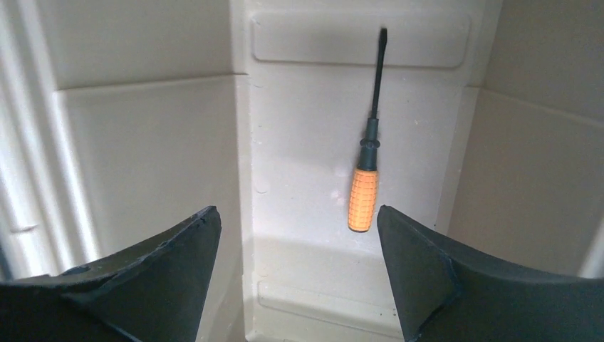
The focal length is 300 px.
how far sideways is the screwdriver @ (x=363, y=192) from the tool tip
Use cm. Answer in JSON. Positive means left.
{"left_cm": -5.1}
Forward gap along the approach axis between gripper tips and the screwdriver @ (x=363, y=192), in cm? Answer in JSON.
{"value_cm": 6.6}
